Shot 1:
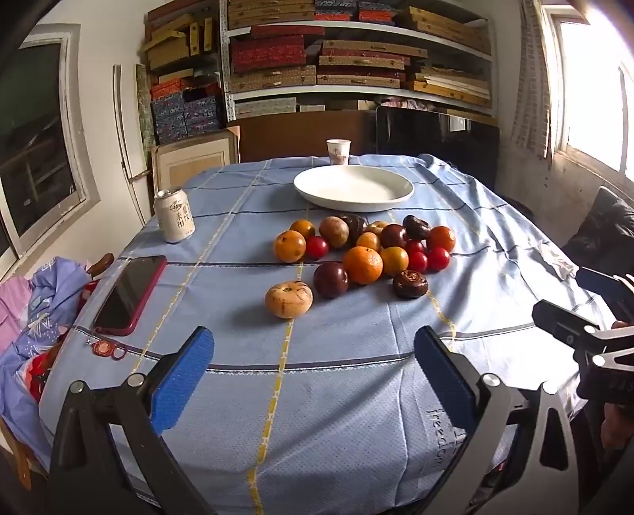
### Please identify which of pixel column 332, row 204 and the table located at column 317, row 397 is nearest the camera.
The closer one is the table located at column 317, row 397.

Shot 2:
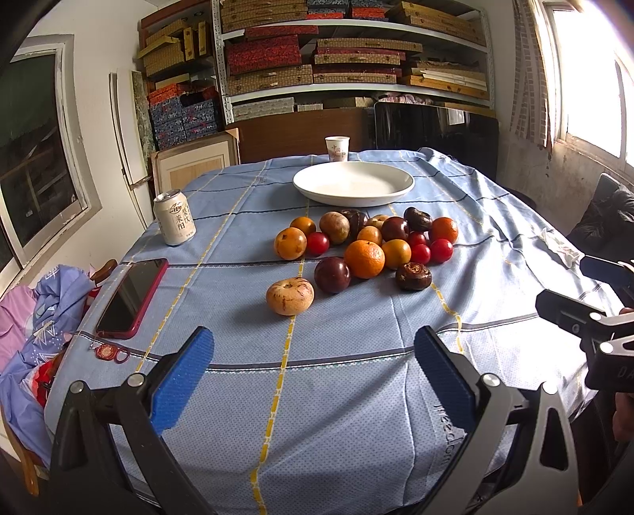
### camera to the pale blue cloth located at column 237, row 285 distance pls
Depth: 29.0 centimeters.

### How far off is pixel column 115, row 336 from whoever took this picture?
I'd say 21.7 centimeters.

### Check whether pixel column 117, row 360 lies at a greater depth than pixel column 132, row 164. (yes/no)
no

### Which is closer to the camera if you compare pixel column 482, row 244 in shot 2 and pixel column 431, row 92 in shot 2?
Pixel column 482, row 244 in shot 2 sits closer.

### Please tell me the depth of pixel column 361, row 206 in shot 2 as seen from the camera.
It's roughly 40.6 centimeters from the lens.

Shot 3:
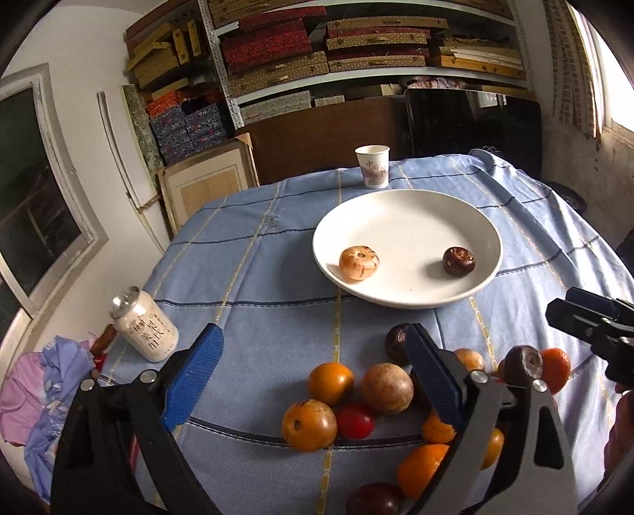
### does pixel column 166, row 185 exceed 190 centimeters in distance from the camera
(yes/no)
no

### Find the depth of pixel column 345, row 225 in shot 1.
About 33.0 centimeters from the camera.

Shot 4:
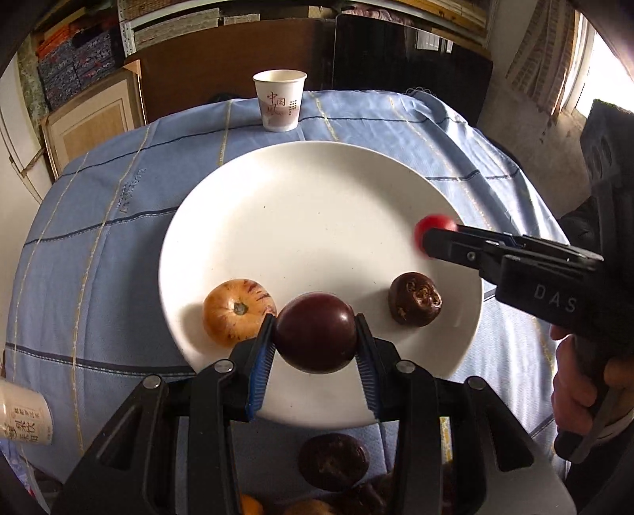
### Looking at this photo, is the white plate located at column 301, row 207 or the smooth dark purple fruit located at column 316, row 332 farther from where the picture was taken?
It would be the white plate.

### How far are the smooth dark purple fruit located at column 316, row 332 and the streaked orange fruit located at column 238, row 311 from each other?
Around 6.2 centimeters.

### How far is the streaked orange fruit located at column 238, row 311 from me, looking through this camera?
Roughly 13.4 centimeters from the viewpoint.

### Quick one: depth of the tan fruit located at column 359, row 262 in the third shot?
Around 26.4 centimeters.

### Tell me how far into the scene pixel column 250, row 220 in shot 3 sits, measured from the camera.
Somewhere near 49.7 centimeters.

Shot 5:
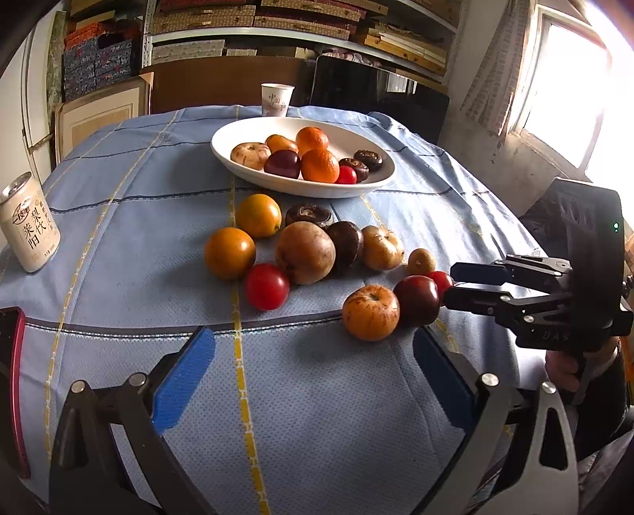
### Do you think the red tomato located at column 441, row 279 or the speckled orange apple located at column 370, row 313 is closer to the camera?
The speckled orange apple is closest.

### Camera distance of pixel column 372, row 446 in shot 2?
11.8 centimeters from the camera.

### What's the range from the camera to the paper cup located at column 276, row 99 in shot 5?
Roughly 42.3 centimeters.

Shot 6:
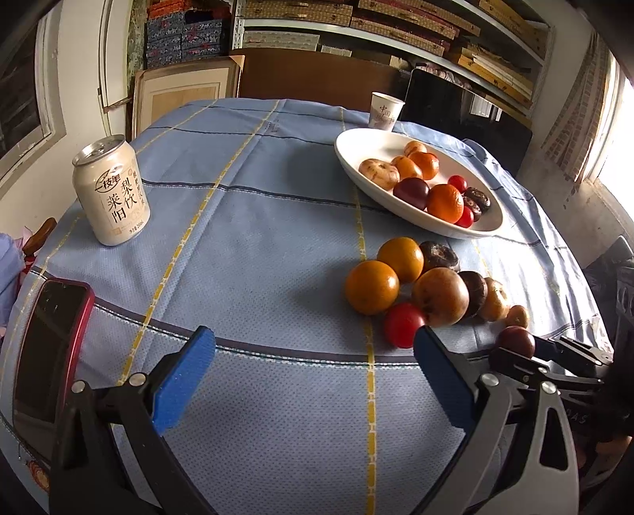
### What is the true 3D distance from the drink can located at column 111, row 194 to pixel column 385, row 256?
They're about 22.3 centimeters apart.

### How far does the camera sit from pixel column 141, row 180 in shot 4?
I'd estimate 24.8 centimeters.

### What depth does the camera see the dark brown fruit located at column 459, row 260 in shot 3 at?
It's about 24.2 centimeters away.

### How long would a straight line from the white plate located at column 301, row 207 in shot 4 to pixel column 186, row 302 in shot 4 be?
I get 13.3 centimeters.

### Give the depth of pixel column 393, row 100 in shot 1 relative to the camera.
129.0 centimeters.

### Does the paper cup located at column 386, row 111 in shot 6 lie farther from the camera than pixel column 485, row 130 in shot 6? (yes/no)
no

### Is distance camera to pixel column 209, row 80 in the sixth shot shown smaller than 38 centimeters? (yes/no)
no

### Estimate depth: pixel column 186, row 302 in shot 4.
Estimated at 14.6 centimeters.

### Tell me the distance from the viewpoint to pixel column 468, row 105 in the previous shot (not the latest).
I'd estimate 110.4 centimeters.

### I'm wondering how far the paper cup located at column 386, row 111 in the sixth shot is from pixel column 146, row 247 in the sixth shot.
The distance is about 47.7 centimeters.

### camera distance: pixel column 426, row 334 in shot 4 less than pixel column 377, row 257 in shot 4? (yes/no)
yes

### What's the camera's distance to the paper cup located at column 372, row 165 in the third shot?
45.6 centimeters from the camera.

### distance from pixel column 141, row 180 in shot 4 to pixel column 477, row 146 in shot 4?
Looks like 54.8 centimeters.

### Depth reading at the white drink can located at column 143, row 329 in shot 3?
The depth is 22.3 centimeters.

